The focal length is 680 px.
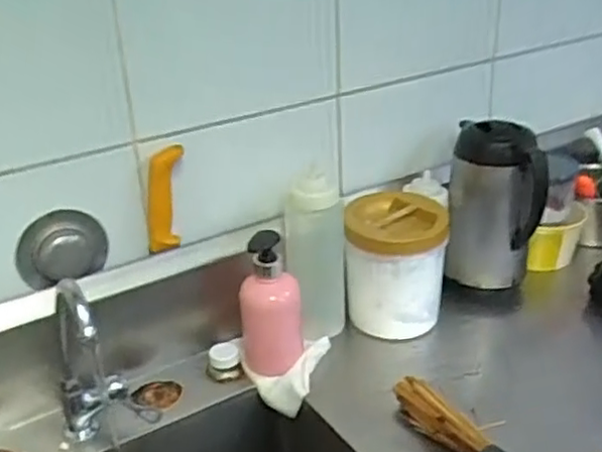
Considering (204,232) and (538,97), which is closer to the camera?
(204,232)

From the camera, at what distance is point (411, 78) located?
1.033 m

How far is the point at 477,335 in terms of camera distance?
1.033 metres

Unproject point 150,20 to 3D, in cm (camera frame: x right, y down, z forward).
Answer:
(-17.9, -24.5, 80.2)

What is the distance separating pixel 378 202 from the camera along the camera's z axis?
3.198 feet

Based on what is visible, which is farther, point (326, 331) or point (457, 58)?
point (457, 58)

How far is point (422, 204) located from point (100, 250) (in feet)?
1.479

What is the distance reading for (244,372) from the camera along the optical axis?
2.941 feet

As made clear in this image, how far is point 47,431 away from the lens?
0.797 metres

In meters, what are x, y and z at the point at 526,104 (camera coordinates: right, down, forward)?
(0.388, -0.209, 1.195)

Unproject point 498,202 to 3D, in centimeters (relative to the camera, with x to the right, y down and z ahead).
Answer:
(27.9, -3.4, 98.1)

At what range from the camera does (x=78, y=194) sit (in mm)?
826

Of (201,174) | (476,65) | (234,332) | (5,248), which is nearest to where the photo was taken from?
(5,248)

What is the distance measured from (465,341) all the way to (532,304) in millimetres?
144

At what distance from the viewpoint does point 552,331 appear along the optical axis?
1055 millimetres

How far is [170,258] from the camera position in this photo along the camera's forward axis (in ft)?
2.839

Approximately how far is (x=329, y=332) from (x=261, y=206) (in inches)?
8.72

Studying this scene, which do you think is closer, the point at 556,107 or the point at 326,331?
the point at 326,331

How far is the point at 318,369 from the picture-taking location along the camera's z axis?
895 millimetres

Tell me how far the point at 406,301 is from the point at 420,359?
95mm

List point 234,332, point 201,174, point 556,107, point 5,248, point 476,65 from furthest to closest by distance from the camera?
point 556,107, point 476,65, point 234,332, point 201,174, point 5,248

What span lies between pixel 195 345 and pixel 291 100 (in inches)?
14.86

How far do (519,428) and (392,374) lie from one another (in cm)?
20.3
